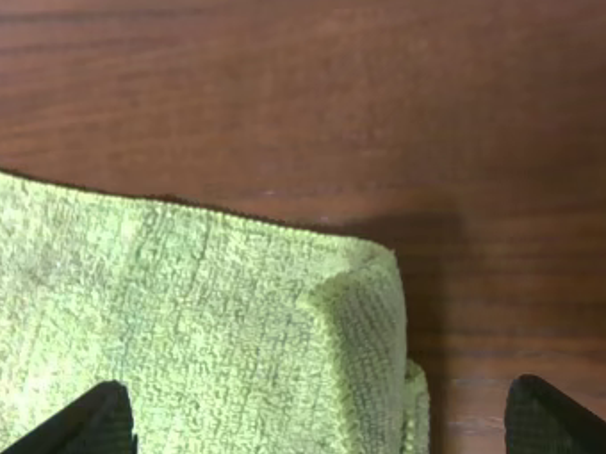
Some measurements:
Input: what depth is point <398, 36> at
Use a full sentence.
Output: Point <398, 36> is at a depth of 6.9 in.
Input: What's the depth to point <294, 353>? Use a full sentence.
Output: The scene depth at point <294, 353> is 6.6 in.
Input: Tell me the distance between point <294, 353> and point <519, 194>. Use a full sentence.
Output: A straight line from point <294, 353> to point <519, 194> would be 3.0 in long.
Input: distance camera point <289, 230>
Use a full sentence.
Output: The estimated depth of point <289, 230> from the camera is 6.9 in.
